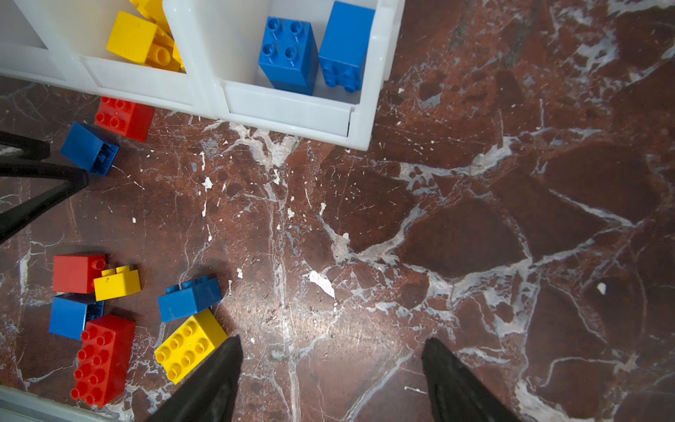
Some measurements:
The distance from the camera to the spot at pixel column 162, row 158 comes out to 22.5 cm.
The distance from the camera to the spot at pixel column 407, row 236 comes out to 19.0 cm.
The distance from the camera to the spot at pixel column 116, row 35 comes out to 19.3 cm.
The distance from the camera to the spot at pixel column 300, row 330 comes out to 20.1 cm.
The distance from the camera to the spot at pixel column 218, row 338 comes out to 20.2 cm.
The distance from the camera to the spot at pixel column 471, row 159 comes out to 18.4 cm.
